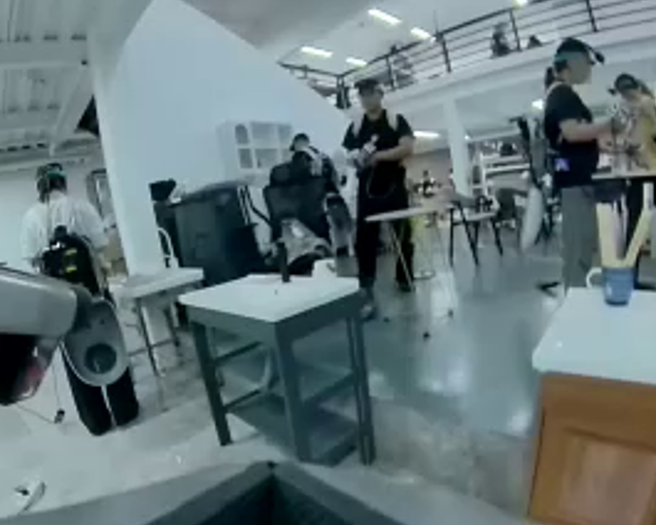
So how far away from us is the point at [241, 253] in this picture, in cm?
about 272.7 cm
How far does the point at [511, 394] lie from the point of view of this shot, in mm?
about 1365 mm
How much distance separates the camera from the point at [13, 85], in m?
about 2.853 m
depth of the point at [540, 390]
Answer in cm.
about 61.6 cm
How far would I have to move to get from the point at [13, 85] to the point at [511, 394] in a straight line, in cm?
about 476.7 cm
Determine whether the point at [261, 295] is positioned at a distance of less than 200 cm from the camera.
yes
